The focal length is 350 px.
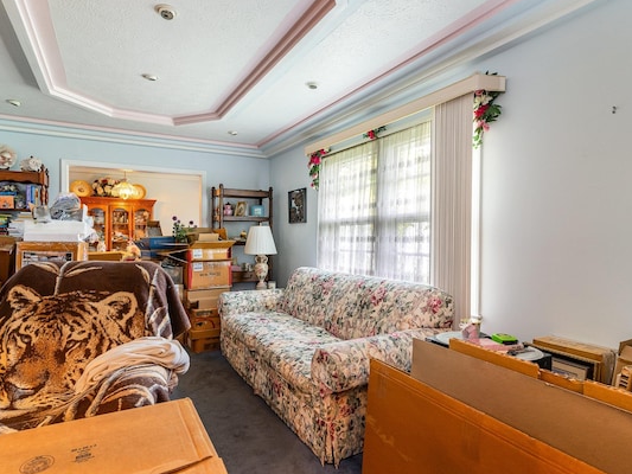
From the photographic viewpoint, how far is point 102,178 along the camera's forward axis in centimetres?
581

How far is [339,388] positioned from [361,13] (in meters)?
2.00

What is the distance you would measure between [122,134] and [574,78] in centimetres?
420

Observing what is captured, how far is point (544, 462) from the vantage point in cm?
94

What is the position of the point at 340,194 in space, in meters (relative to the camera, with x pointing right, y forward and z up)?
(0.24, 3.51, 0.42)

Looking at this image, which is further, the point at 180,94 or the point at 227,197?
the point at 227,197

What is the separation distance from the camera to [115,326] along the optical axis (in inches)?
62.3

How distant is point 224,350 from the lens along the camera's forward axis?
11.2 ft

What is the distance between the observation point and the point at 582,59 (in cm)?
182

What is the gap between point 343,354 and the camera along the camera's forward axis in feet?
5.93

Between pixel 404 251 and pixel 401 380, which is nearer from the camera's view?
pixel 401 380

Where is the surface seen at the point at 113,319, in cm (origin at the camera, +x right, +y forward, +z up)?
(-96, 159, -39)

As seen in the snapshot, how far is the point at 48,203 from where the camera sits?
3.65 meters

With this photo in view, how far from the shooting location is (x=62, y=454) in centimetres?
72

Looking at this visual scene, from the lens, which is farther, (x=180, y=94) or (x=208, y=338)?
(x=208, y=338)

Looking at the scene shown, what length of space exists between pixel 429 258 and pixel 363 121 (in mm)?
1467

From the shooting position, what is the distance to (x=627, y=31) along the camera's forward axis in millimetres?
1665

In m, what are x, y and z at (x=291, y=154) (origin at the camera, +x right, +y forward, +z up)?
(-0.33, 4.49, 1.07)

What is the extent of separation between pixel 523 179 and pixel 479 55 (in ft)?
2.68

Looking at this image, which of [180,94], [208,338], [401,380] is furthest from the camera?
[208,338]

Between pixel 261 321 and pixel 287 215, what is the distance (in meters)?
1.80

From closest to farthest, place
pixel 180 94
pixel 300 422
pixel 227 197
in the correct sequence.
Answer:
1. pixel 300 422
2. pixel 180 94
3. pixel 227 197

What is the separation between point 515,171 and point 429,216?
62 centimetres
